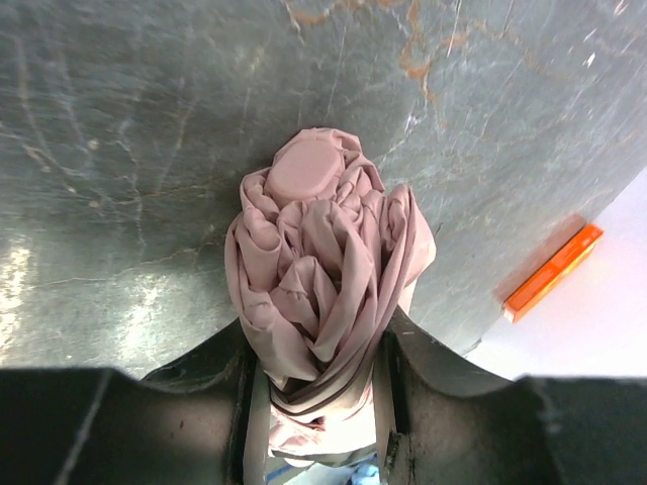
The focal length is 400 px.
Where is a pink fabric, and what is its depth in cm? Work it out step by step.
Pixel: (327, 252)
Endpoints: (226, 264), (389, 317)
Apparent size = sqrt((389 - 226)^2 + (317 - 264)^2) = 171 px
Actual size ≈ 4.3 cm
Distance from the camera = focal length * actual size / apparent size = 400 * 4.3 / 171 = 10.1 cm
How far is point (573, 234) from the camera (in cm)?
57.8
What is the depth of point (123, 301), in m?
0.113
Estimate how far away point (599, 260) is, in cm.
64.1
